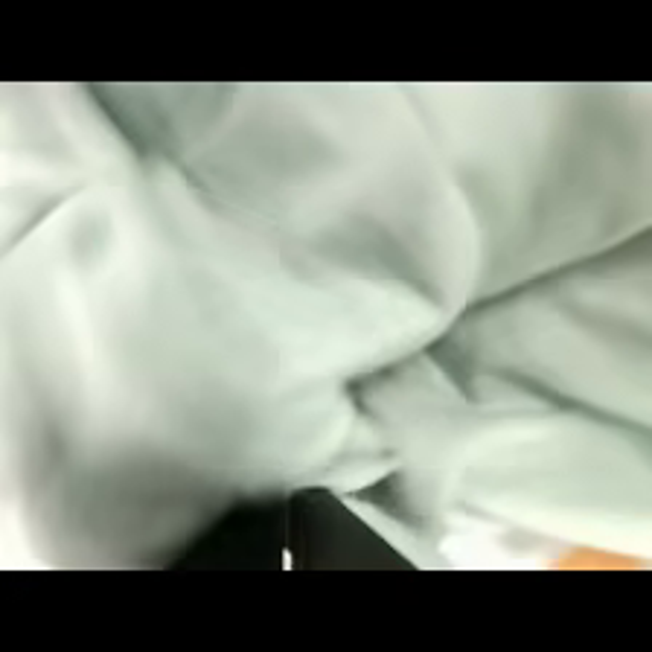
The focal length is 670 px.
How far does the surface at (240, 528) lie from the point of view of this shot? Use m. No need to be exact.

0.15

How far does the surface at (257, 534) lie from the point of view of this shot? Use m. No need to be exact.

0.15

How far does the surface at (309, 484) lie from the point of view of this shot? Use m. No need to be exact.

0.18

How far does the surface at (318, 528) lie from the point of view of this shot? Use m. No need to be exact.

0.15

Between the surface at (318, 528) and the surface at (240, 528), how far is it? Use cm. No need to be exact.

2

